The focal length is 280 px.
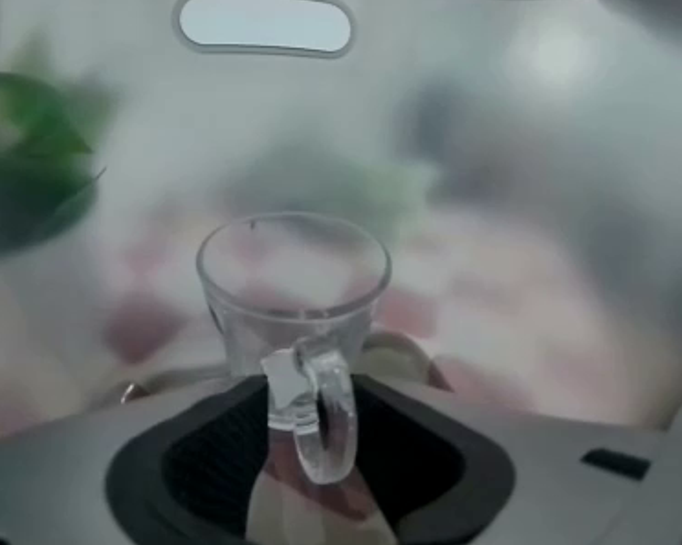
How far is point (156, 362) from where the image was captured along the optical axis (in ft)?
0.54

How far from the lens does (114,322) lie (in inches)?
5.52

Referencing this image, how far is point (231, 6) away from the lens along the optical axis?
8.2cm

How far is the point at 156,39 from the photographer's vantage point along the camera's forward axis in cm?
7.8

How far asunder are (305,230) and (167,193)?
0.08 m

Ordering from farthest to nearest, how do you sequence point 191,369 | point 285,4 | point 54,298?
point 191,369
point 54,298
point 285,4

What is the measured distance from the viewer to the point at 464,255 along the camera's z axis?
213mm

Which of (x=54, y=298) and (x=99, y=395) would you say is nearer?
(x=54, y=298)

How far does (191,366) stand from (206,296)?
0.203 ft

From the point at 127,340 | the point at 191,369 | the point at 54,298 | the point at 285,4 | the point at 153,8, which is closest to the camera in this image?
the point at 153,8

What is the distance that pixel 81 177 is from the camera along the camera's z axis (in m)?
0.10

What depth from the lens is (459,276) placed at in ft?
0.73

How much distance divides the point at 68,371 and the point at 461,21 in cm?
34.6

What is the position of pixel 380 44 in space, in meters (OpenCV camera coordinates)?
(0.023, -0.116, 0.115)

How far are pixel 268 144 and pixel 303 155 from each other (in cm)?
1.9

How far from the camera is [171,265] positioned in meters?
0.14

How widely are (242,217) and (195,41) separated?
9.0cm

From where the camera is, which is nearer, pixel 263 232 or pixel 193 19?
pixel 193 19

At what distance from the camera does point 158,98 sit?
0.09 meters

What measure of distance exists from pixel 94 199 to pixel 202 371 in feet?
0.45

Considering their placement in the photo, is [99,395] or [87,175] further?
[99,395]

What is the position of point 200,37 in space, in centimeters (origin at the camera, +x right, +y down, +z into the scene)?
(-5.9, -10.2, 8.5)

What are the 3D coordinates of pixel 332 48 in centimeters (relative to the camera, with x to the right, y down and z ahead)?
(-0.1, -10.9, 10.9)
